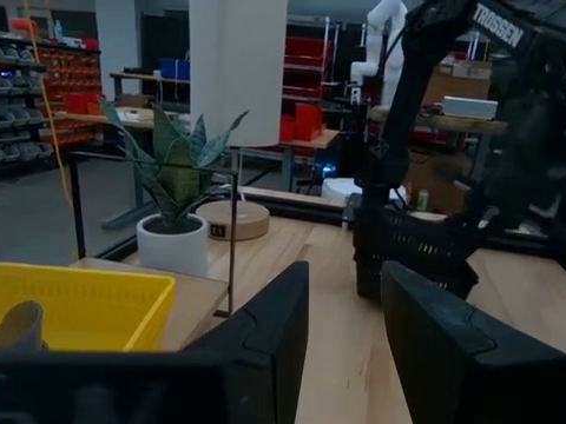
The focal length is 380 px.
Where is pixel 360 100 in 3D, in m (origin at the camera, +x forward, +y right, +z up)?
(2.574, 0.529, 0.760)

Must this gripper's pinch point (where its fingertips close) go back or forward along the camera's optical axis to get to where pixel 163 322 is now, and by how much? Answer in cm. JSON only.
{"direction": "forward", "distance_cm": 20.7}

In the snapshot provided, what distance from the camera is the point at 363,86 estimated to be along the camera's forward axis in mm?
2511

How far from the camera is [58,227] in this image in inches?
108.39

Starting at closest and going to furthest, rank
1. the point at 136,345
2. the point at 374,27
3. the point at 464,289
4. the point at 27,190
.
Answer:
the point at 136,345 < the point at 464,289 < the point at 374,27 < the point at 27,190

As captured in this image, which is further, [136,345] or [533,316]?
[533,316]

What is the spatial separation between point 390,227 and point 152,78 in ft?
14.456

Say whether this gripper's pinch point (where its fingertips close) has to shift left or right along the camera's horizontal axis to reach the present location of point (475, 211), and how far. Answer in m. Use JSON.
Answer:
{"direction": "right", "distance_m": 0.224}

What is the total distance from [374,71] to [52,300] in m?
2.434

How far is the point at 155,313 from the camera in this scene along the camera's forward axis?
0.958 ft

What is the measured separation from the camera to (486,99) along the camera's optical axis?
234.3 centimetres

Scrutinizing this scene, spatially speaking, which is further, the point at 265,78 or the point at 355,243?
the point at 265,78

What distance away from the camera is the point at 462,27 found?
534 millimetres

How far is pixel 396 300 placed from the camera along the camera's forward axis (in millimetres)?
90

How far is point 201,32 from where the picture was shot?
0.624 metres

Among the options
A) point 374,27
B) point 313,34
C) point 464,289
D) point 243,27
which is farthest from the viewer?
point 313,34

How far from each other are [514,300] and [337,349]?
33.1cm

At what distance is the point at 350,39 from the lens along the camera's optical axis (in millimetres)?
3986

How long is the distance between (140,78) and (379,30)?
3.053 m

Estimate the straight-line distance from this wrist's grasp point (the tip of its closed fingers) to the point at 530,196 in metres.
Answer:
0.406

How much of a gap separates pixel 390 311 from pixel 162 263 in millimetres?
489

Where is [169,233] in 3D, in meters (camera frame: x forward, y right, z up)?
(0.566, -0.162, -0.032)

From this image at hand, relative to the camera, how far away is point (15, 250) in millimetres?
2386

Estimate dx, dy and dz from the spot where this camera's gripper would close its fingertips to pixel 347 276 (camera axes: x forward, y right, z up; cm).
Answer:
(51.1, 8.6, -8.5)

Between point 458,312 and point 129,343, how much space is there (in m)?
0.244

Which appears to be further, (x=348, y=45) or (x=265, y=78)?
(x=348, y=45)

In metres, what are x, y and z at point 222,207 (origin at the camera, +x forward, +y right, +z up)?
(0.788, -0.121, 0.008)
